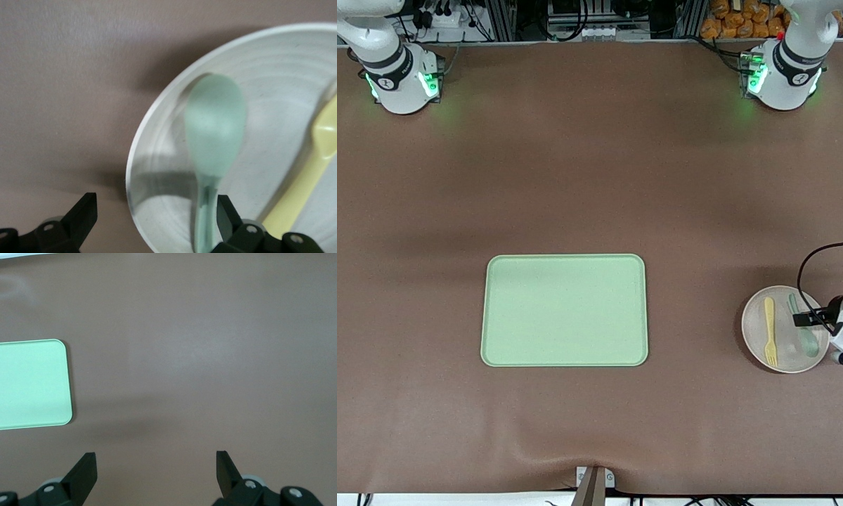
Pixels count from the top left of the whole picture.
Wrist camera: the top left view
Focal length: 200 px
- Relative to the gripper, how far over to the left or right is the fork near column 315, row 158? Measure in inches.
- Right: 4.5 inches.
